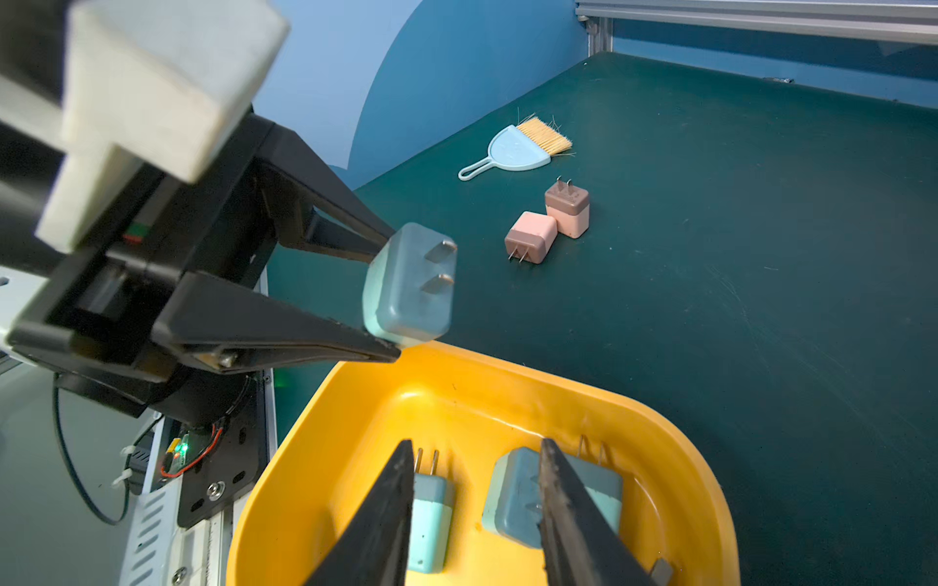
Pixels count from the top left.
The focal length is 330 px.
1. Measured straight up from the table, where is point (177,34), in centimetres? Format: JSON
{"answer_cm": 25.7}
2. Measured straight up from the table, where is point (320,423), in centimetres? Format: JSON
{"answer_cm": 5.3}
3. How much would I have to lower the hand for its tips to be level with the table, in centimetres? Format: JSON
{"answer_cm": 15.7}
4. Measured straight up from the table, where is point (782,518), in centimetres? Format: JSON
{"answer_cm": 0.0}
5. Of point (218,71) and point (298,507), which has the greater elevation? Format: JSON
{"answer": "point (218,71)"}
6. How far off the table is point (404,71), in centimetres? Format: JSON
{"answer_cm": 11.8}
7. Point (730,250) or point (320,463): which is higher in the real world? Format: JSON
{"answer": "point (320,463)"}
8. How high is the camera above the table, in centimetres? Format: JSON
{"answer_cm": 25.7}
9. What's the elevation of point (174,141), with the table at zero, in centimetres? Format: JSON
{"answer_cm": 24.3}
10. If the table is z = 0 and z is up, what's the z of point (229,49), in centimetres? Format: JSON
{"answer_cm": 25.2}
